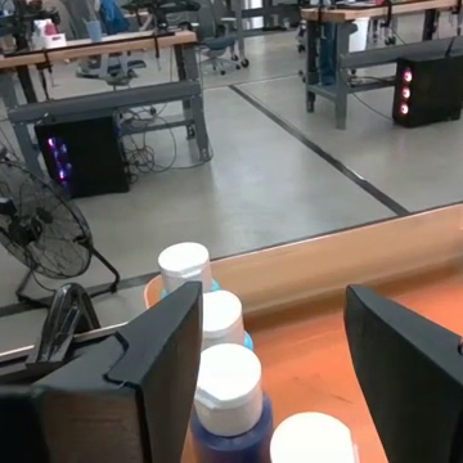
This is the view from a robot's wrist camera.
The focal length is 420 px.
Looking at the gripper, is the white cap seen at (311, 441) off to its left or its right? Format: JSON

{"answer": "right"}

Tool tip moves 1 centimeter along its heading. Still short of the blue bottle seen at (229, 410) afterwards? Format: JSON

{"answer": true}

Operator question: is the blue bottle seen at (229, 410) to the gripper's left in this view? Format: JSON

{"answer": true}

